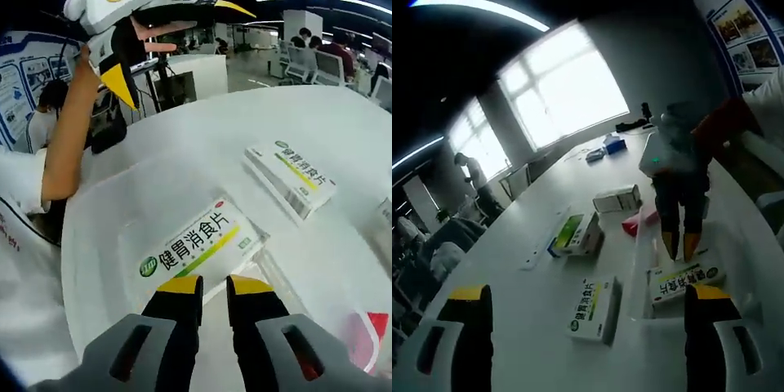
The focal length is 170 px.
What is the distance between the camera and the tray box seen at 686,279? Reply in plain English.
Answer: The depth is 7.7 in.
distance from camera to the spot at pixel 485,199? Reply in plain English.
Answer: 111.2 in, roughly.
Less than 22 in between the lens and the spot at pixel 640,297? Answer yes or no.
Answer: Yes
